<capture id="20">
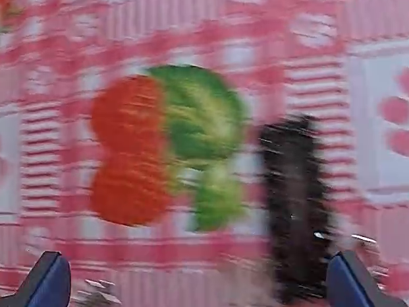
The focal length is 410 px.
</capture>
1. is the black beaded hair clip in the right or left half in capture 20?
right
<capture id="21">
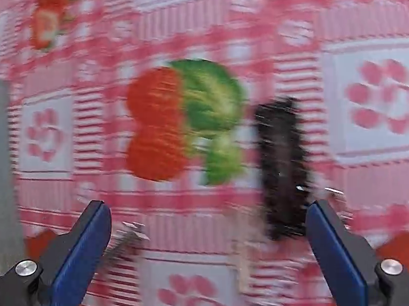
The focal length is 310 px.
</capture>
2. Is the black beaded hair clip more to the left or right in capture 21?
right
